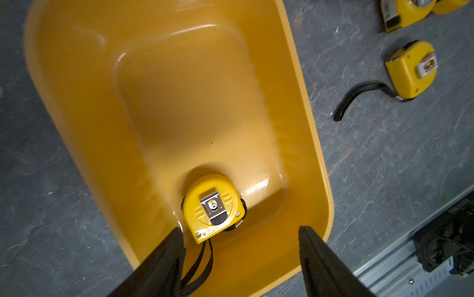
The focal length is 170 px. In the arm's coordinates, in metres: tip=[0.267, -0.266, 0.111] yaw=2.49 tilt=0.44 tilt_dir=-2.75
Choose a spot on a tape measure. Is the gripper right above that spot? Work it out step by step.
Tape measure: at (412, 65)
Spot straight below the gripper: (222, 191)
Error right in the image ≈ 0.241 m
Error up in the image ≈ 0.131 m
Image right, in the arm's axes = (cos(yaw), sin(yaw)) = (cos(2.49), sin(2.49)) = (-0.795, 0.606)
Image up, in the arm's axes = (-sin(yaw), cos(yaw)) = (-0.606, -0.795)
Move = error right · image right + error up · image up = 0.241 · (-0.795, 0.606) + 0.131 · (-0.606, -0.795) = (-0.271, 0.042) m
Goal = tip + move = (0.267, -0.266) + (-0.271, 0.042) = (-0.004, -0.224) m
Length of the move = √((-0.271)² + 0.042²) = 0.274 m
Lined up (within 0.02 m)? 0.274 ≥ 0.02, so no
